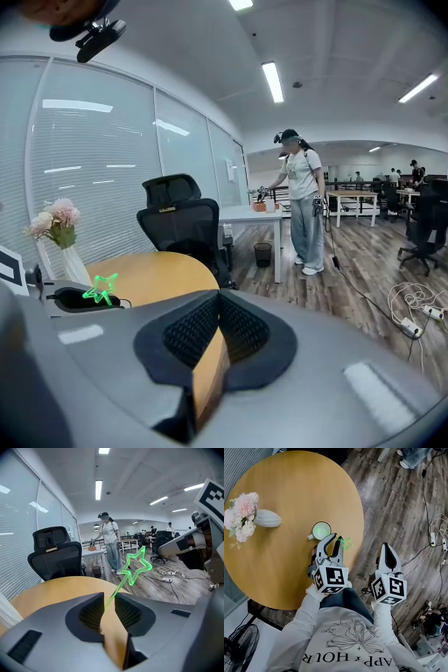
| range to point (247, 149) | 12.5 ft |
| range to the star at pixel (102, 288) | 1.3 ft |
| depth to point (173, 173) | 4.4 ft |
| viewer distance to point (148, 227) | 2.5 ft |
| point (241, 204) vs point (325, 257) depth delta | 5.4 ft |
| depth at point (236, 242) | 8.9 ft |
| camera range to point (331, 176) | 11.5 ft |
